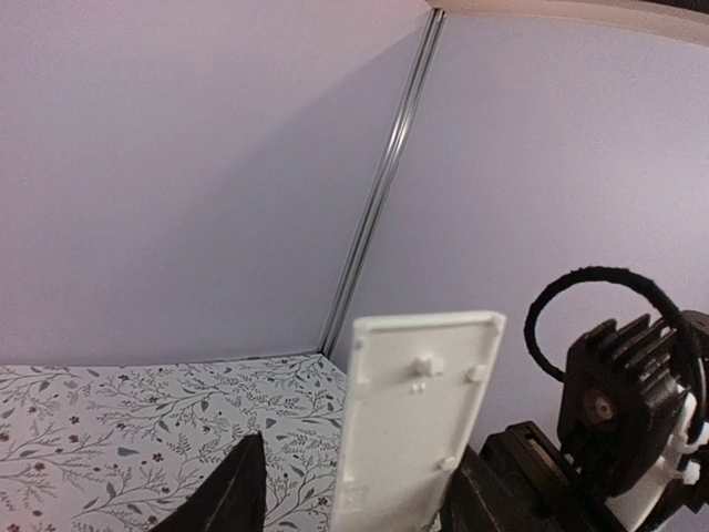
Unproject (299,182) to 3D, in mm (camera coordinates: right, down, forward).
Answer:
(-104, -159, 753)

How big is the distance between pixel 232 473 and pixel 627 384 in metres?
0.10

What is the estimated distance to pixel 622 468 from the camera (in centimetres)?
7.7

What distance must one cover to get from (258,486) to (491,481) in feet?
0.19

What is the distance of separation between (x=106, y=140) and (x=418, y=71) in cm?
70.3

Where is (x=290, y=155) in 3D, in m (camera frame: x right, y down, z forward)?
(-0.118, -0.205, 0.715)

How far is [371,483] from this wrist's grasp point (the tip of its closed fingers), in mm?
26

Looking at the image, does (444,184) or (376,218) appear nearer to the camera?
(444,184)

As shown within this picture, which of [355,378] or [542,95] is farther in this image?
[542,95]

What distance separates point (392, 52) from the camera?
783 mm

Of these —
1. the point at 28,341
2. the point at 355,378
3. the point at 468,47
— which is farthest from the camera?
the point at 468,47

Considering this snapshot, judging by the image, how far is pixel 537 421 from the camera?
611mm

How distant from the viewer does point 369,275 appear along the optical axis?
92.1 cm

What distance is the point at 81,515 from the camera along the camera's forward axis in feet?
0.95

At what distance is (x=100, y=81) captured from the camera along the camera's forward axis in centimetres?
43.1

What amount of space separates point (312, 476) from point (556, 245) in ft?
1.88

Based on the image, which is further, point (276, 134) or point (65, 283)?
point (276, 134)

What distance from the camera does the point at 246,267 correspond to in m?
0.74

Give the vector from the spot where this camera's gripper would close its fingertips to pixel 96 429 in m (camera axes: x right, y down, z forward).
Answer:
(-0.369, 0.193, 0.332)

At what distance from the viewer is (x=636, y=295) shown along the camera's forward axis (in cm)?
51.7

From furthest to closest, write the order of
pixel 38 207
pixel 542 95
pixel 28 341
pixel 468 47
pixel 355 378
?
pixel 468 47
pixel 542 95
pixel 28 341
pixel 38 207
pixel 355 378

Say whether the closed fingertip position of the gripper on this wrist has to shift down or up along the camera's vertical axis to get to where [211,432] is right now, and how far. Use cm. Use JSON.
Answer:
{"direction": "down", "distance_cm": 22.0}

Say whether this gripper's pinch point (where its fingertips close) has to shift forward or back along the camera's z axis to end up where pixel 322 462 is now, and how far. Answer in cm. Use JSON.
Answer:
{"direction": "forward", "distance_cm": 45.9}

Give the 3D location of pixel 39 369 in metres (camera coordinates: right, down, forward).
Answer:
(-0.525, 0.183, 0.469)

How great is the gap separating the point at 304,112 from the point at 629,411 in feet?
2.37

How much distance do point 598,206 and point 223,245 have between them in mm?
694

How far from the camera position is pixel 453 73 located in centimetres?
78.9
